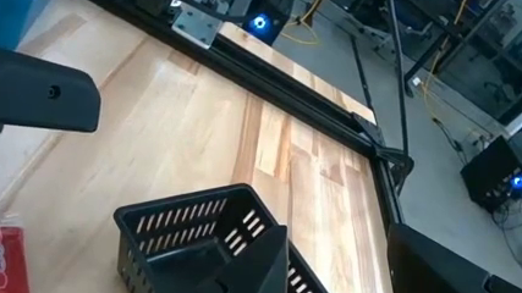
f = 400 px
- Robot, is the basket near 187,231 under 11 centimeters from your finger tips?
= no
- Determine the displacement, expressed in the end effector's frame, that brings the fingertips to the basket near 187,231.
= 10.1 centimeters left, 8.1 centimeters down, 16.4 centimeters forward
